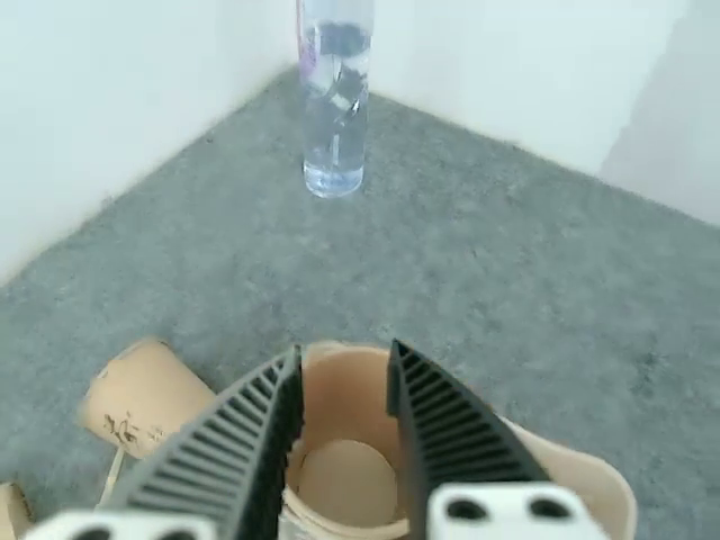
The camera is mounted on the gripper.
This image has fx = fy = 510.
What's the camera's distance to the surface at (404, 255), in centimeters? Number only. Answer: 47.5
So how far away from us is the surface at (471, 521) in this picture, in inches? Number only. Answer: 2.8
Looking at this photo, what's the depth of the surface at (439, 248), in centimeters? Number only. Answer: 48.3
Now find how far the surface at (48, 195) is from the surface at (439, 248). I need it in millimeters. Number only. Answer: 352
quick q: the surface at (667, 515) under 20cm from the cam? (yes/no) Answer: No
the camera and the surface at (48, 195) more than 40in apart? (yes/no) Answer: No
